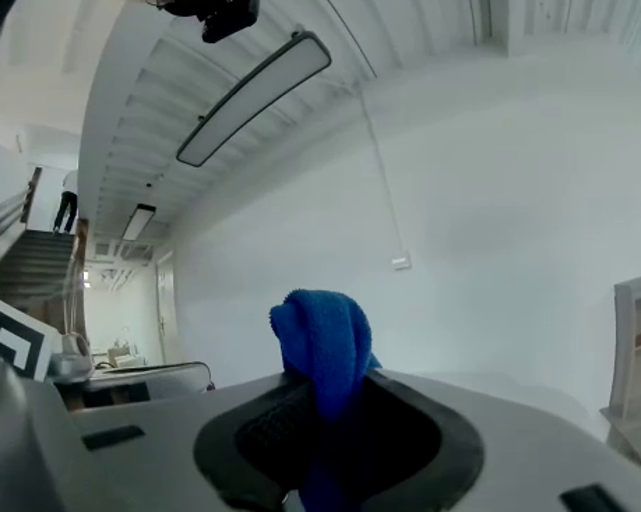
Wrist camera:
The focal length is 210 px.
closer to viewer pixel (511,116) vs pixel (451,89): Pixel (511,116).
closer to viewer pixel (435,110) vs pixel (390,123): Pixel (435,110).
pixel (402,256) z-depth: 39.5 in.
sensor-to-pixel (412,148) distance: 40.0 in.
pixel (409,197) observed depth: 39.7 in.
